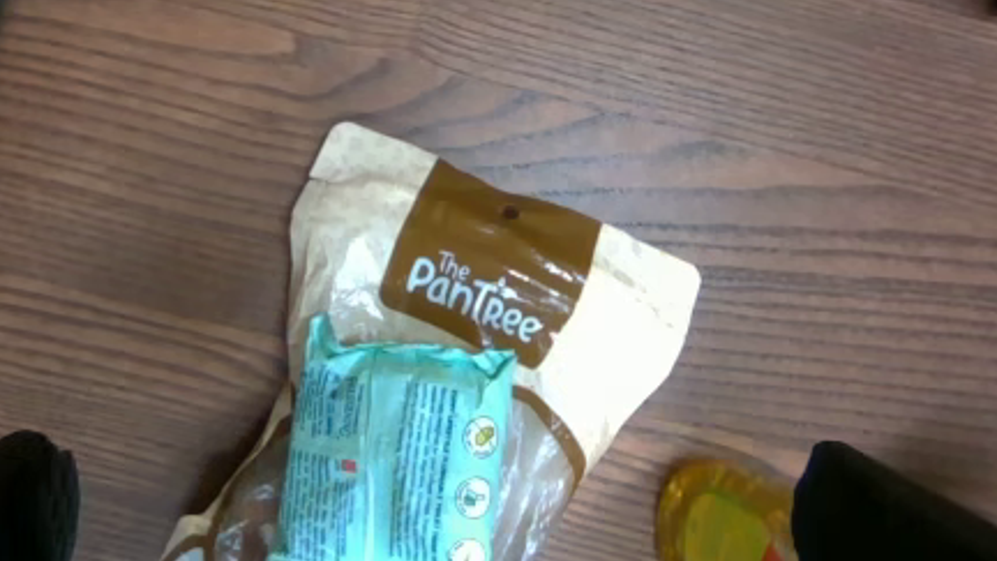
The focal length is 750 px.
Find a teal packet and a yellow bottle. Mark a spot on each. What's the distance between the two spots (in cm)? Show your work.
Teal packet: at (381, 555), depth ≈ 24.5 cm
Yellow bottle: at (725, 541), depth ≈ 25.3 cm
Gap across the image ≈ 11.7 cm
Depth gap = 25.3 - 24.5 = 0.8 cm
Straight-line distance = √(gap across the image² + depth gap²) = √(11.7² + 0.8²) = 11.7 cm
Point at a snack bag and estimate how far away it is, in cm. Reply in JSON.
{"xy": [448, 264], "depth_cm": 27.1}
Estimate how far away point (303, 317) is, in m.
0.275
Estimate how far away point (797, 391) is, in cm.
31.3
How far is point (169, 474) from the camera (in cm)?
29.5
